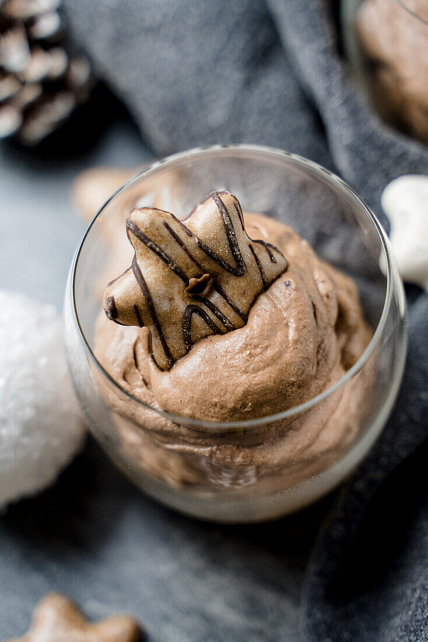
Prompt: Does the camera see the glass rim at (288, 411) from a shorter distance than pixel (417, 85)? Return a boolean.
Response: True

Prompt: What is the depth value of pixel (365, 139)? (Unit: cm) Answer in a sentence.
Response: Its depth is about 27.6 cm.

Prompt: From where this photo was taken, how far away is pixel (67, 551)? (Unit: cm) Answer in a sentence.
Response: I'd estimate 27.2 cm.

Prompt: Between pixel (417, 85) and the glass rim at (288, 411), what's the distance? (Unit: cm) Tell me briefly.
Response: roughly 11.5 cm

